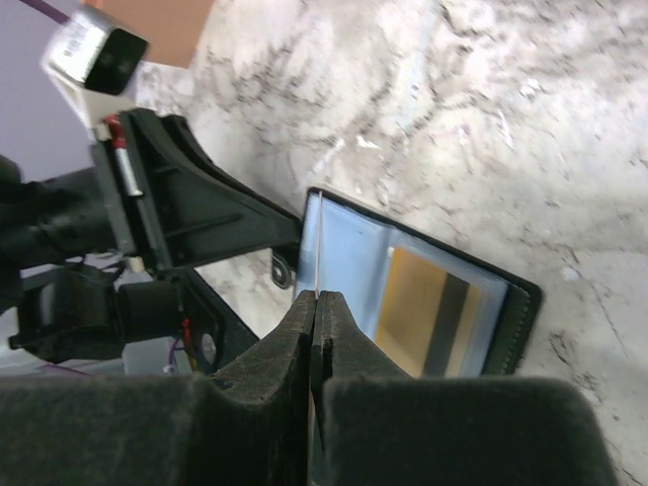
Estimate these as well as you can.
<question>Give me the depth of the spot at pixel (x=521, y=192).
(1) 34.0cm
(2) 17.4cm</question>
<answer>2</answer>
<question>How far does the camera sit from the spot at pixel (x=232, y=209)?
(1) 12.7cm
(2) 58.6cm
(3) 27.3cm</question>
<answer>3</answer>
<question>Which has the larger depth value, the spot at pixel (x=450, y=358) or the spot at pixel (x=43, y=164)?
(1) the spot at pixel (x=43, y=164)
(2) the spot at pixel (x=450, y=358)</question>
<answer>1</answer>
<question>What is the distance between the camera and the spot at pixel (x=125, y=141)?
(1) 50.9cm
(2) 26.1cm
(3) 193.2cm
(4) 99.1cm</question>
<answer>2</answer>
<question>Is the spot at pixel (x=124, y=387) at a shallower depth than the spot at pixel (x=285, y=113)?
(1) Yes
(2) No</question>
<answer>1</answer>
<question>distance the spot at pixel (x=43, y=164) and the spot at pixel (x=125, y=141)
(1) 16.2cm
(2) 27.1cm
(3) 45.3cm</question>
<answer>3</answer>
